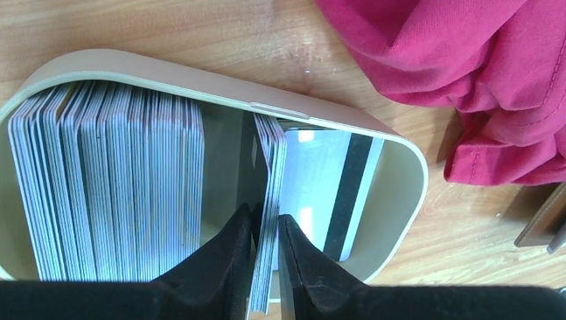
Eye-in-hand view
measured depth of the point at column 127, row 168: 116 mm.
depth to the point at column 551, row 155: 205 mm.
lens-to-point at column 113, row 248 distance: 125 mm.
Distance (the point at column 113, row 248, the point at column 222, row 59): 93 mm.
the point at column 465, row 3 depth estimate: 125 mm.
